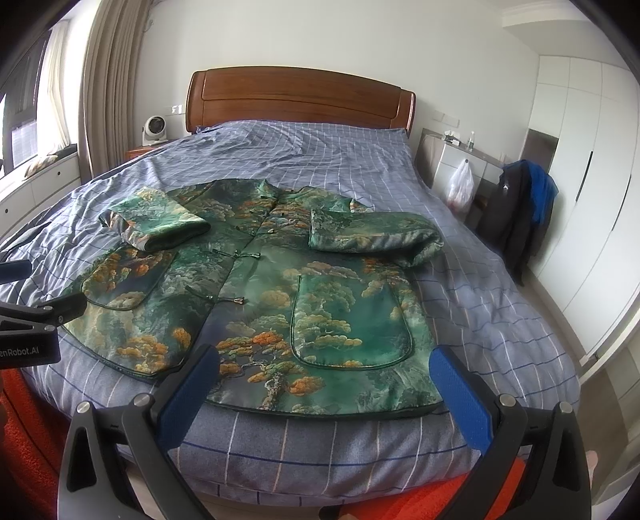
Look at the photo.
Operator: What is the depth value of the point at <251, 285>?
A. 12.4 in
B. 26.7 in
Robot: A
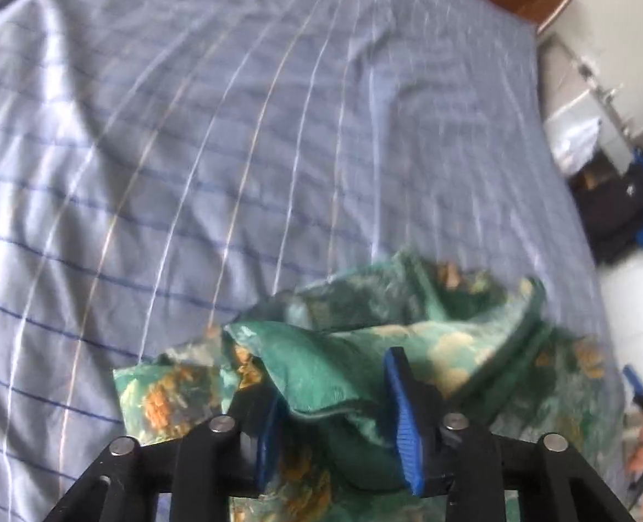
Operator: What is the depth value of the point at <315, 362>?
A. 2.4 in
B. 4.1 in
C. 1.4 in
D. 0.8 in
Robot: B
